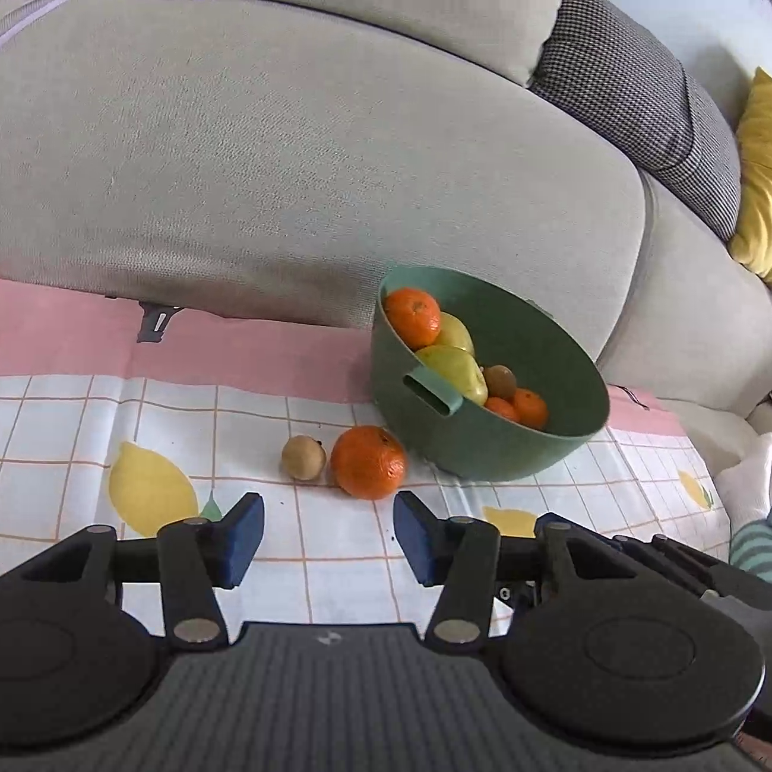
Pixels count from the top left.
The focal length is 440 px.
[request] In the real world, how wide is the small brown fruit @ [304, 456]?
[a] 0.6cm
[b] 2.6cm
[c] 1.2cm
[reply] b
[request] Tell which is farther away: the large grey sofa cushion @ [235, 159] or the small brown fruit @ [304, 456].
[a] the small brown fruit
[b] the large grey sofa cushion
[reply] b
